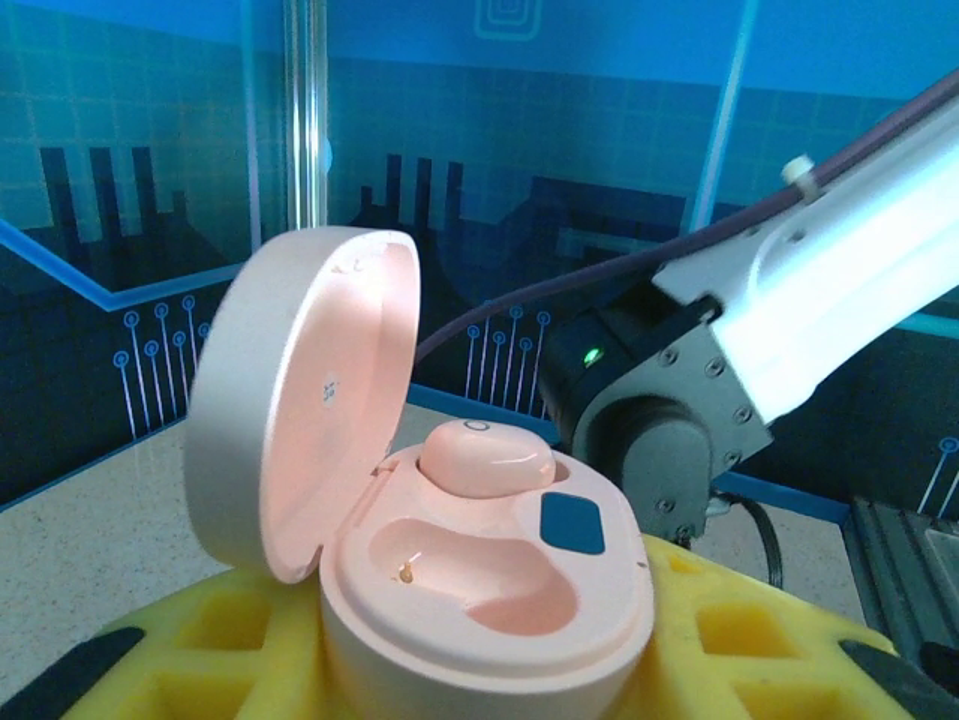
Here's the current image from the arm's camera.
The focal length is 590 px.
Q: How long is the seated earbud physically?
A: ~1.9 centimetres.
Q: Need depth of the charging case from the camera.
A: ~6.3 centimetres.
